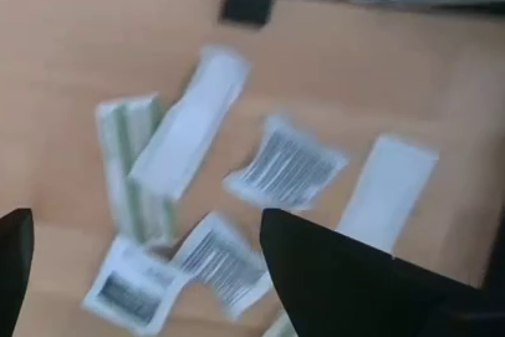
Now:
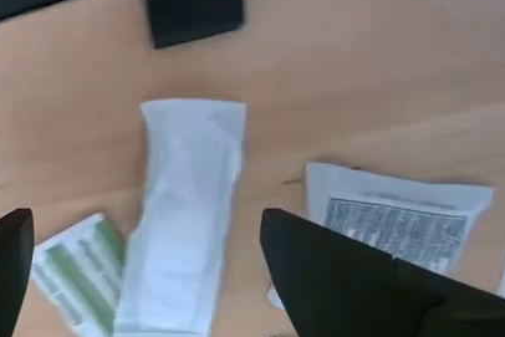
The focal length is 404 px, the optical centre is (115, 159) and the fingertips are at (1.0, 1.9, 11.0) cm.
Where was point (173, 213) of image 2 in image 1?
[193, 109]
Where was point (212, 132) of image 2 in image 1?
[230, 73]
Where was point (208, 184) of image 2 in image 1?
[216, 100]
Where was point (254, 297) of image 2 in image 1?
[215, 181]
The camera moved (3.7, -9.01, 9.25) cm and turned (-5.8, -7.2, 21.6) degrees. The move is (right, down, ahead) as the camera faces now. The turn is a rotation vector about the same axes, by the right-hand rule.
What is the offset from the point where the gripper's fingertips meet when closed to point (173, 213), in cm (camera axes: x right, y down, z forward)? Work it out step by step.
Match in image 1: (193, 109)
Lens distortion: small
With the camera's turn undone = (193, 109) rotated by (5.8, 7.2, -21.6) degrees = (215, 29)
Disparity in y = 29 - 213 = -184 px
Pixels from centre = 29 - 159 = -130 px
Depth = (focal length × move down - pixels from centre × move ahead) / disparity = (404 × (-9.01) - (-130) × 9.25) / (-184) = (-3640.04 - (-1202.5)) / (-184) = -2437.54 / (-184) = 13.2 cm
Right of the camera = (x - centre x) × depth / focal length = (173 - 115) × 13.2 / 404 = 1.9 cm
Down from the camera = (y - centre y) × depth / focal length = (213 - 159) × 13.2 / 404 = 1.8 cm
From the fingertips = (right, down, depth) - fingertips = (1.9, 1.8, 13.2) - (1.0, 1.9, 11.0) = (0.9, -0.1, 2.2) cm
If I closed now, would that point be between the fingertips? no
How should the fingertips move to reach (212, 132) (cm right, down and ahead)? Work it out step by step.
Match in image 1: (230, 73)
Lens distortion: small
With the camera's turn undone = (230, 73) rotated by (5.8, 7.2, -21.6) degrees = (239, -24)
Disparity in y = -24 - 132 = -156 px
Pixels from centre = -24 - 159 = -183 px
Depth = (focal length × move down - pixels from centre × move ahead) / disparity = (404 × (-9.01) - (-183) × 9.25) / (-156) = (-3640.04 - (-1692.75)) / (-156) = -1947.29 / (-156) = 12.5 cm
Right of the camera = (x - centre x) × depth / focal length = (212 - 115) × 12.5 / 404 = 3.0 cm
Down from the camera = (y - centre y) × depth / focal length = (132 - 159) × 12.5 / 404 = -0.8 cm
From the fingertips = (right, down, depth) - fingertips = (3.0, -0.8, 12.5) - (1.0, 1.9, 11.0) = (2.0, -2.7, 1.5) cm
If I closed now, would that point be between the fingertips? no
